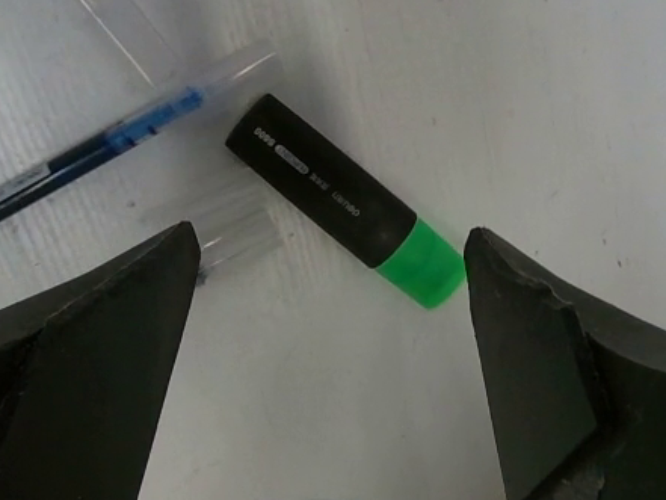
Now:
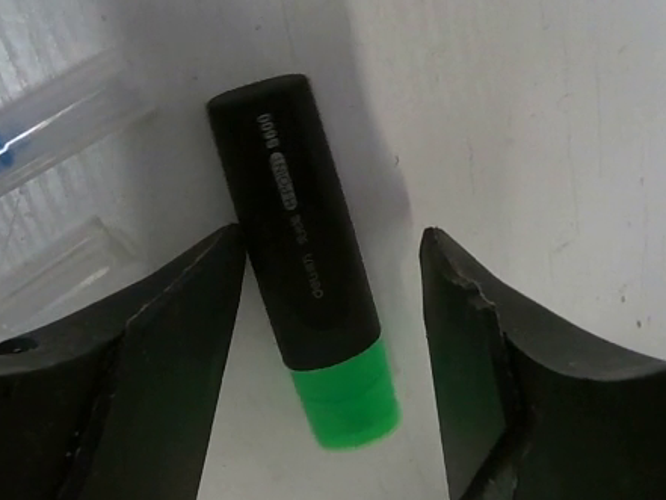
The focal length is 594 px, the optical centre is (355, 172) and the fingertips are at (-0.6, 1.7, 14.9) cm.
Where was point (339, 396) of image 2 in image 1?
[413, 268]
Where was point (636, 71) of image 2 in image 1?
[596, 66]
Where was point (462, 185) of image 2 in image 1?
[480, 143]
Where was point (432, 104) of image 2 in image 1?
[457, 83]
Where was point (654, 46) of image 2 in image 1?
[607, 48]
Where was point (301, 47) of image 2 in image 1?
[372, 42]
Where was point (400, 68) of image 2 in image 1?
[435, 58]
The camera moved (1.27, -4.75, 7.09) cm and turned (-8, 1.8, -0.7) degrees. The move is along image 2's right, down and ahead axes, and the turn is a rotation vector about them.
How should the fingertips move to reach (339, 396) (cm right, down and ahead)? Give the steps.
Same point in image 1: (413, 268)
Lens distortion: small
Without the rotation = (413, 268) rotated by (8, -1.8, 0.7) degrees = (393, 185)
Shift in y = 185 - 396 = -211 px
Pixels from centre = 185 - 172 = 13 px
Depth = (focal length · move down - pixels from centre · move ahead) / shift = (594 · (-4.75) - 13 · 7.09) / (-211) = (-2821.5 - 92.17) / (-211) = -2913.67 / (-211) = 13.8 cm
Right of the camera = (x - centre x) · depth / focal length = (339 - 355) · 13.8 / 594 = -0.4 cm
Down from the camera = (y - centre y) · depth / focal length = (396 - 172) · 13.8 / 594 = 5.2 cm
Offset = (right, down, depth) - fingertips = (-0.4, 5.2, 13.8) - (-0.6, 1.7, 14.9) = (0.2, 3.5, -1.1) cm
Between the fingers? maybe
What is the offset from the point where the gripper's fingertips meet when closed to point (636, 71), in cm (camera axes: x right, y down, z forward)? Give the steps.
Same point in image 1: (596, 66)
Lens distortion: small
Without the rotation = (596, 66) rotated by (8, -1.8, 0.7) degrees = (584, -17)
Shift in y = -17 - 71 = -88 px
Pixels from centre = -17 - 172 = -189 px
Depth = (focal length · move down - pixels from centre · move ahead) / shift = (594 · (-4.75) - (-189) · 7.09) / (-88) = (-2821.5 - (-1340.01)) / (-88) = -1481.49 / (-88) = 16.8 cm
Right of the camera = (x - centre x) · depth / focal length = (636 - 355) · 16.8 / 594 = 7.9 cm
Down from the camera = (y - centre y) · depth / focal length = (71 - 172) · 16.8 / 594 = -2.9 cm
Offset = (right, down, depth) - fingertips = (7.9, -2.9, 16.8) - (-0.6, 1.7, 14.9) = (8.5, -4.6, 1.9) cm
Between the fingers? no
